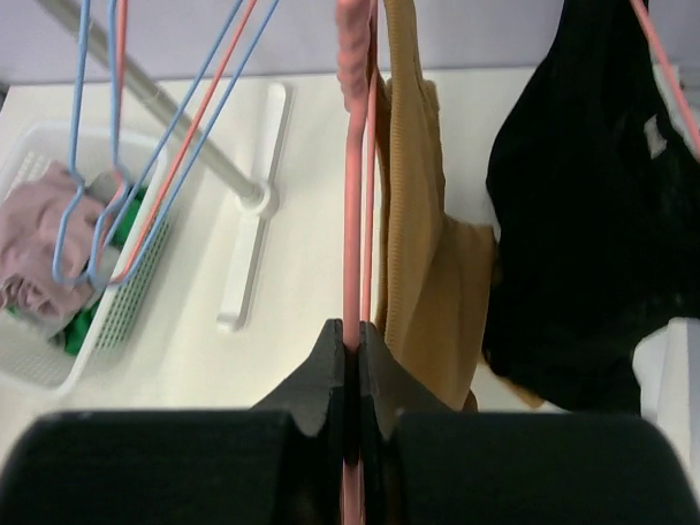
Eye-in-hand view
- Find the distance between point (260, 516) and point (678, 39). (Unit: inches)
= 27.6
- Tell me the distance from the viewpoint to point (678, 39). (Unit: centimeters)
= 53.2
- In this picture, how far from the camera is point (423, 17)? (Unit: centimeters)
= 56.4
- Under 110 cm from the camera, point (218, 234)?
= yes
